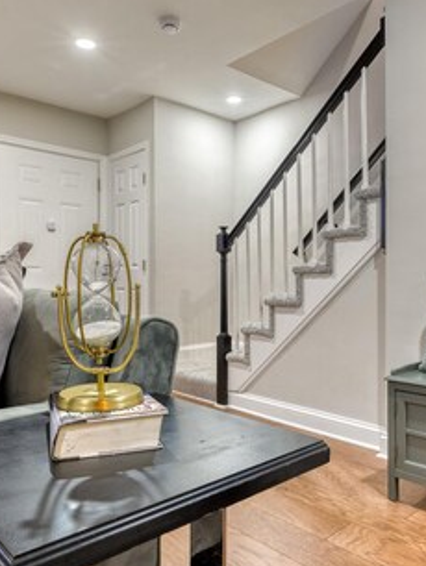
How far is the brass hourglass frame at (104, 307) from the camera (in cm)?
93.7
